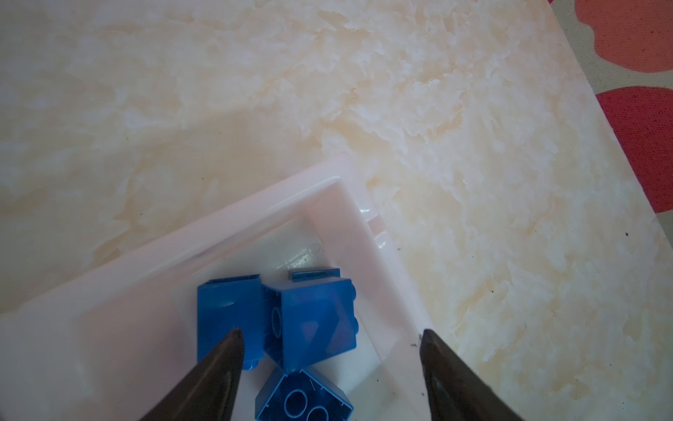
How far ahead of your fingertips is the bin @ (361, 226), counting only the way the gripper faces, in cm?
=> Approx. 3.0cm.
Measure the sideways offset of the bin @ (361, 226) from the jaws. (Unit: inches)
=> Right 0.6in.
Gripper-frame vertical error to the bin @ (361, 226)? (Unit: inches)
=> Up 1.3in.
